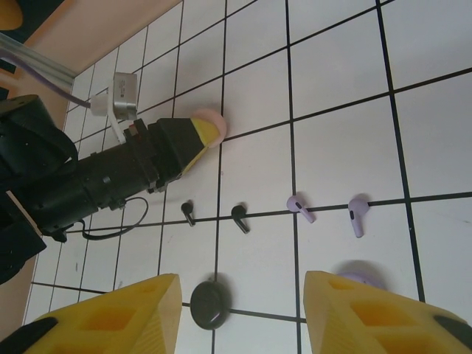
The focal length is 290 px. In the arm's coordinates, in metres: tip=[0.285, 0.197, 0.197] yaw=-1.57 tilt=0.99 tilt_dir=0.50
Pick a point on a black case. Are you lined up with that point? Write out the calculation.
Black case: at (209, 304)
Where the gripper would land if lowered vertically: (379, 286)
Gap right in the image ≈ -0.166 m
Gap up in the image ≈ -0.016 m
Image right, in the arm's axes = (cos(yaw), sin(yaw)) = (cos(-1.57), sin(-1.57)) = (0.001, -1.000)
Image up, in the arm's axes = (-sin(yaw), cos(yaw)) = (1.000, 0.001)
Move = gap right × image right + gap up × image up = -0.166 × (0.001, -1.000) + (-0.016) × (1.000, 0.001) = (-0.016, 0.166) m
Goal = tip + move = (0.285, 0.197) + (-0.016, 0.166) = (0.269, 0.363) m
Distance to move = √((-0.016)² + 0.166²) = 0.167 m
Lined up (within 0.02 m)? 0.167 ≥ 0.02, so no
